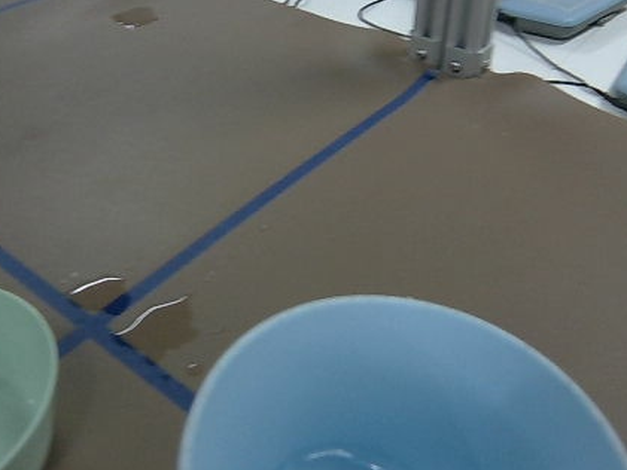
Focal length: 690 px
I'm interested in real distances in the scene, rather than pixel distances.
Let me check the distance from pixel x=239, y=70 to pixel x=578, y=195.
about 29.6 cm
Let me check the distance from pixel x=219, y=295 to pixel x=30, y=211.
about 14.0 cm
Let me check the distance from pixel x=332, y=167 to pixel x=140, y=409.
about 22.3 cm
depth from camera for pixel x=96, y=84
about 55.6 cm
Range to pixel x=578, y=195?
about 46.1 cm
Looking at this photo, what's the depth of pixel x=332, y=167?
about 47.7 cm
